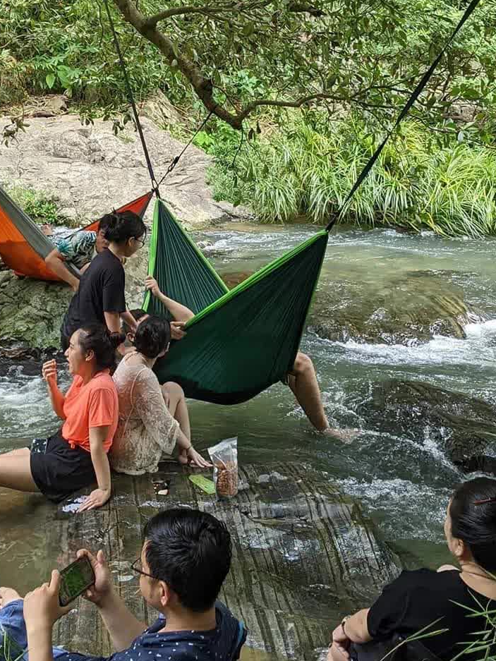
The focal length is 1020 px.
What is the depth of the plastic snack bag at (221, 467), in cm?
297.9
